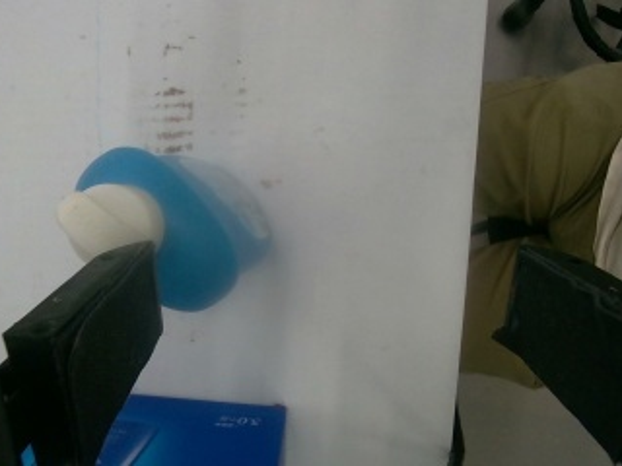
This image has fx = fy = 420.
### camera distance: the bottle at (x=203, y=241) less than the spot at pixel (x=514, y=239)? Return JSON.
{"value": true}

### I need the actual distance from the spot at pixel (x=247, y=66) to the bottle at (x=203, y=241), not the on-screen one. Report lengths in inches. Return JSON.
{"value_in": 7.9}

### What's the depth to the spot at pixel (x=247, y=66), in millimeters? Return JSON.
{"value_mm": 328}

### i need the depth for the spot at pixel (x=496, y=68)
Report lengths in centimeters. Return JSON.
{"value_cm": 95.4}

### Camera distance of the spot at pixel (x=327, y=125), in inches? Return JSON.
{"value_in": 13.1}

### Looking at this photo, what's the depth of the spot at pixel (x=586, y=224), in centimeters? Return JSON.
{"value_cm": 44.5}

